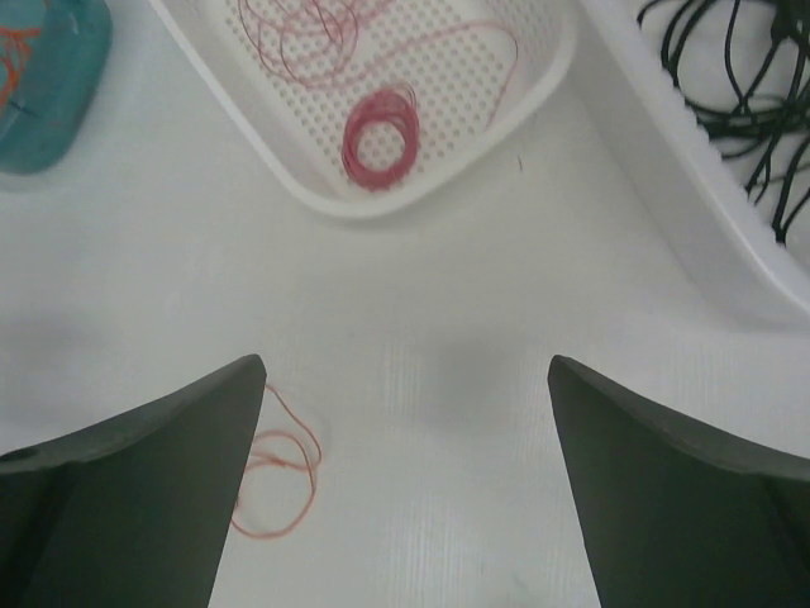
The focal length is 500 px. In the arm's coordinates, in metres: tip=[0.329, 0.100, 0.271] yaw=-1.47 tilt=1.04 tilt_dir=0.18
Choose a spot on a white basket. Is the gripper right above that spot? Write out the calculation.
White basket: pixel (473, 98)
Spot straight below the gripper: (451, 378)
Gap right in the picture ≈ 0.024 m
Gap up in the picture ≈ 0.236 m
Picture right, in the arm's axes = (cos(yaw), sin(yaw)) = (cos(-1.47), sin(-1.47)) = (0.101, -0.995)
Picture up, in the arm's axes = (-sin(yaw), cos(yaw)) = (0.995, 0.101)
Move = gap right × picture right + gap up × picture up = 0.024 × (0.101, -0.995) + 0.236 × (0.995, 0.101) = (0.237, 0.000) m
Goal = tip + move = (0.329, 0.100) + (0.237, 0.000) = (0.566, 0.100) m
Distance to move = √(0.237² + 0.000²) = 0.237 m
Lined up (within 0.02 m)? 0.237 ≥ 0.02, so no
